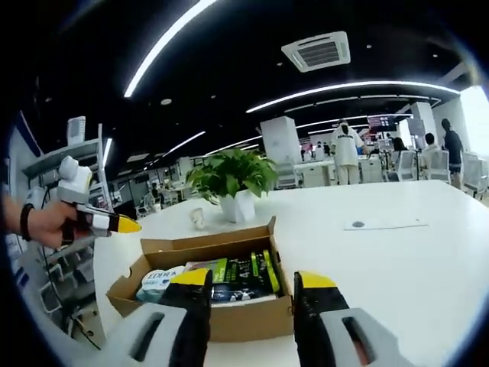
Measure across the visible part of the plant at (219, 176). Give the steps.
Real size: about 34.8 cm
Edge pixels: (187, 182), (272, 168)
Size in the image = sqrt((272 - 187)^2 + (182 - 168)^2) = 86 px
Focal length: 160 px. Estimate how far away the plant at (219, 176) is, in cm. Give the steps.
Distance = focal length * real size / size in the image = 160 * 34.8 / 86 = 64.7 cm
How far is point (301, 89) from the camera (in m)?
3.147
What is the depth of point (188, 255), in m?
0.289
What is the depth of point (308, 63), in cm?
180.2
